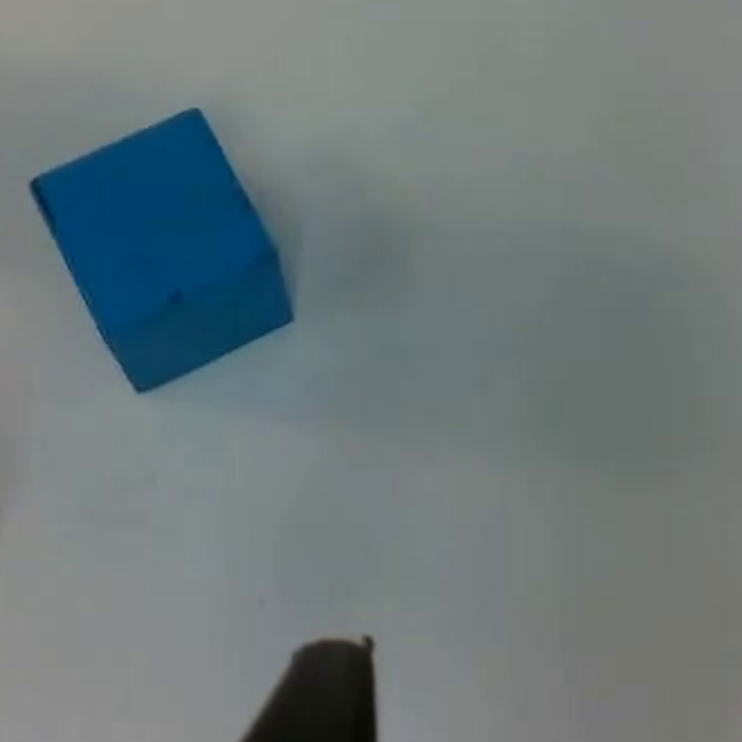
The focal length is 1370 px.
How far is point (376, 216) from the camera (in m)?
0.407
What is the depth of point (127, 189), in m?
0.352
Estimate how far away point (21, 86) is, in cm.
41.8
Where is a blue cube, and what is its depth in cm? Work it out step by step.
Position in the image: (169, 252)
Endpoints: (115, 144), (219, 353)
Apparent size = √((219 − 115)² + (353 − 144)²) = 233 px
Real size ≈ 6.4 cm
Distance = focal length × real size / apparent size = 1370 × 6.4 / 233 = 37.6 cm
